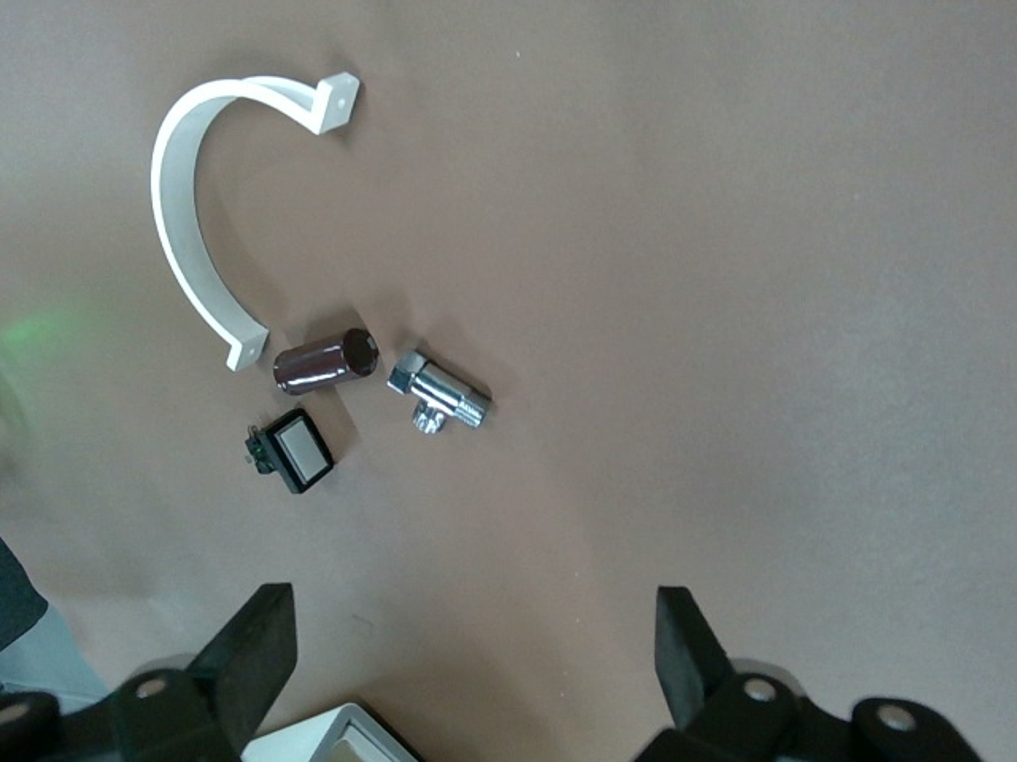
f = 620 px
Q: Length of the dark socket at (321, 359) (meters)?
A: roughly 0.068 m
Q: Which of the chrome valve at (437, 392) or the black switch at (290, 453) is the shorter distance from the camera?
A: the chrome valve
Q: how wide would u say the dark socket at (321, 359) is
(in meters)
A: roughly 0.027 m
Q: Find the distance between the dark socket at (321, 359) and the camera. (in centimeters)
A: roughly 35.9 cm
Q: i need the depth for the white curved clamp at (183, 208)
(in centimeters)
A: roughly 36.8 cm
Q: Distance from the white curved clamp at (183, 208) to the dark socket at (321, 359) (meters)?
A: roughly 0.126 m
